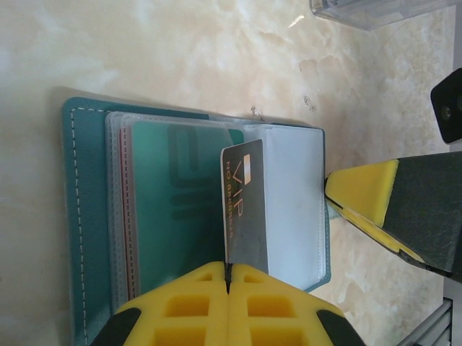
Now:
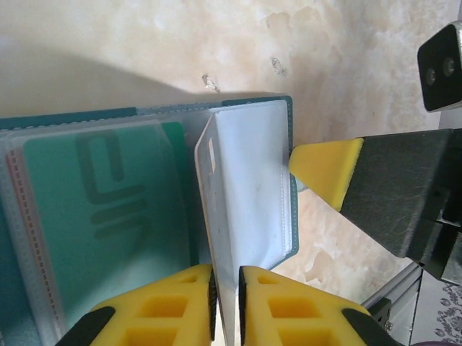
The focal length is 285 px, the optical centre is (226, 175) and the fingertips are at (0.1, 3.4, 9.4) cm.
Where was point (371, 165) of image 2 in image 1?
[408, 183]
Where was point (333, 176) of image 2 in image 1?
[371, 194]
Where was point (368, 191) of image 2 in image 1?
[408, 207]
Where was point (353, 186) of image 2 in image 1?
[393, 203]
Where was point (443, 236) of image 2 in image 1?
out of view
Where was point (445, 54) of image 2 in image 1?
[458, 93]
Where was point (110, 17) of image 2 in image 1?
[186, 58]
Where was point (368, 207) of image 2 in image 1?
[409, 222]
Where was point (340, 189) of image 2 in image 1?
[380, 206]
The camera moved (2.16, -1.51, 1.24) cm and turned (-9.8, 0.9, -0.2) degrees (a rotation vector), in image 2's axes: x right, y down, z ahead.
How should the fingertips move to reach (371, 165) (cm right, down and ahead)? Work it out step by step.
Match in image 1: (408, 183)
Lens distortion: small
With the camera's turn undone = (408, 183) rotated by (9.8, -0.9, 0.2) degrees = (404, 135)
Disparity in x = 404 − 371 = 33 px
Pixels from centre = 404 − 226 = 178 px
Depth = (focal length × move right − pixels from centre × move ahead) / disparity = (285 × 2.16 − 178 × 1.24) / 33 = (615.6 − 220.72) / 33 = 394.88 / 33 = 12.0 cm
Right of the camera = (x − centre x) × depth / focal length = (371 − 226) × 12.0 / 285 = 6.1 cm
Down from the camera = (y − centre y) × depth / focal length = (165 − 175) × 12.0 / 285 = -0.4 cm
Offset = (right, down, depth) − fingertips = (6.1, -0.4, 12.0) − (0.1, 3.4, 9.4) = (6.0, -3.8, 2.6) cm
If I closed now, would that point be between the fingertips? no
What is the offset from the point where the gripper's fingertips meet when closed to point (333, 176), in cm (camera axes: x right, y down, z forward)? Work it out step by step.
Match in image 1: (371, 194)
Lens distortion: small
With the camera's turn undone = (371, 194) rotated by (9.8, -0.9, 0.2) degrees = (366, 146)
Disparity in x = 366 − 333 = 33 px
Pixels from centre = 366 − 226 = 140 px
Depth = (focal length × move right − pixels from centre × move ahead) / disparity = (285 × 2.16 − 140 × 1.24) / 33 = (615.6 − 173.6) / 33 = 442 / 33 = 13.4 cm
Right of the camera = (x − centre x) × depth / focal length = (333 − 226) × 13.4 / 285 = 5.0 cm
Down from the camera = (y − centre y) × depth / focal length = (176 − 175) × 13.4 / 285 = 0.0 cm
Offset = (right, down, depth) − fingertips = (5.0, 0.0, 13.4) − (0.1, 3.4, 9.4) = (4.9, -3.4, 4.0) cm
If I closed now, would that point be between the fingertips? no
